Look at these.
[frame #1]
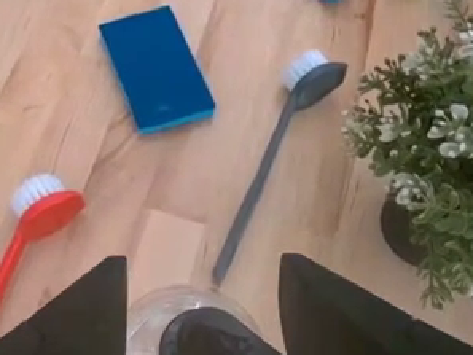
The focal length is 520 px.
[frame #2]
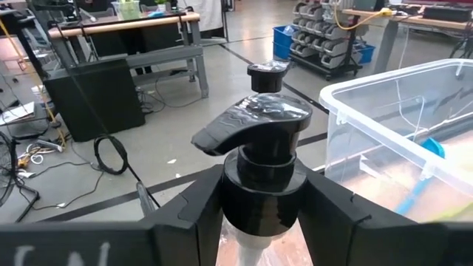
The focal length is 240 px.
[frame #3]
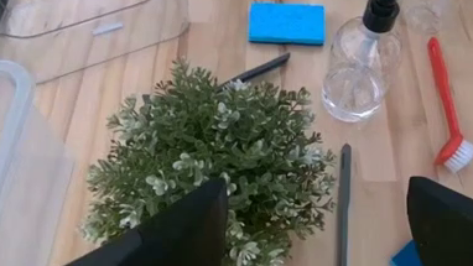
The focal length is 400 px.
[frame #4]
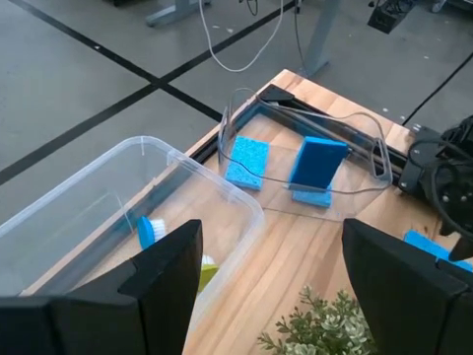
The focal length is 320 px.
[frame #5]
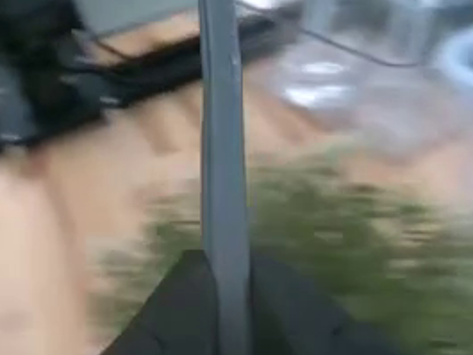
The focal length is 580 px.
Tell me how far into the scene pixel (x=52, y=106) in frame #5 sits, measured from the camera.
approximately 58.3 centimetres
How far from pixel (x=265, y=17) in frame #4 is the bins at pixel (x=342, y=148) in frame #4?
approximately 272.9 centimetres
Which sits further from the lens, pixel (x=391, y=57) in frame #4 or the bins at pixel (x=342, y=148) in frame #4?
pixel (x=391, y=57) in frame #4
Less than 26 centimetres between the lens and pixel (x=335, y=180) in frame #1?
no
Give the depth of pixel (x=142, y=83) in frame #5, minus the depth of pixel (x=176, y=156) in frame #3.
36.0 centimetres
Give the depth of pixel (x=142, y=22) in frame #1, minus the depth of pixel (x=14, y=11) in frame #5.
-8.5 centimetres
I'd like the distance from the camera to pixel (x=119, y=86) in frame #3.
approximately 53.0 centimetres
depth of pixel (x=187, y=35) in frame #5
approximately 72.0 centimetres
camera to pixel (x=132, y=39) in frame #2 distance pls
approximately 228.4 centimetres
